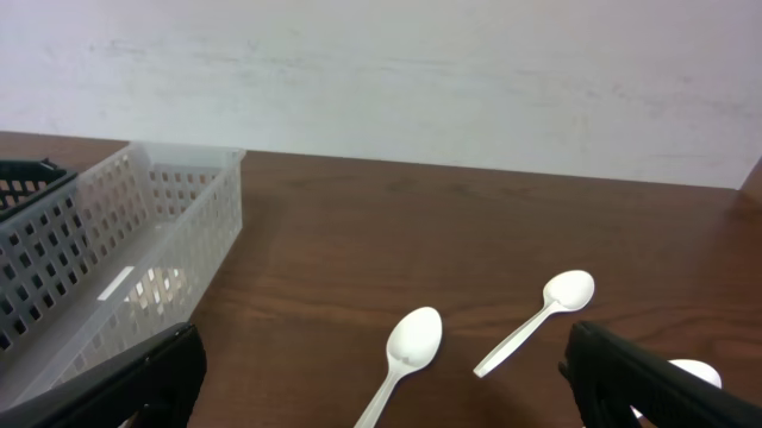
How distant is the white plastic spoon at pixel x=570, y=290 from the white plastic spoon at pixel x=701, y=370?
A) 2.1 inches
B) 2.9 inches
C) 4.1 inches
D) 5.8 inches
C) 4.1 inches
